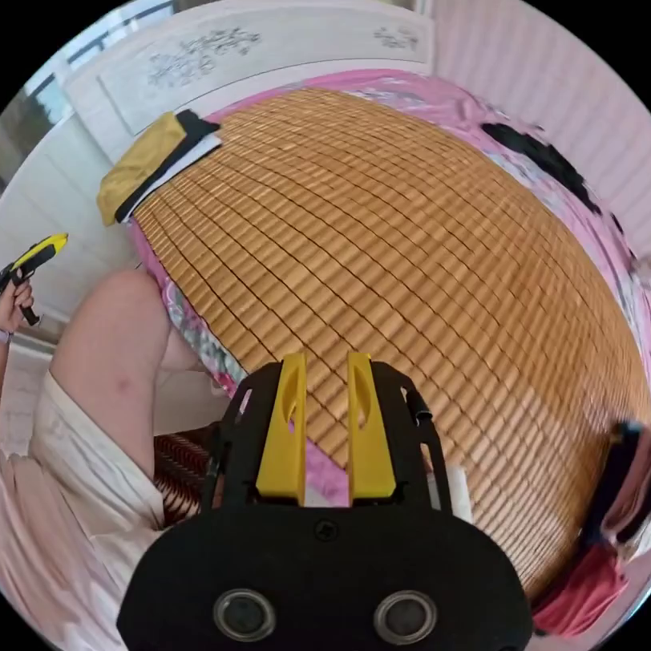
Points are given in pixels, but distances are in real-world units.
Prompt: Next, the distance between the spot at pixel <253, 257> and the spot at pixel <454, 367>.
Response: about 331 mm

Prompt: Which one is more distant from the lens: the spot at pixel <485, 508> or the spot at pixel <379, 457>?
Response: the spot at pixel <485, 508>

Prompt: Give me the range from the camera to the spot at pixel <454, 367>.
Response: about 271 mm

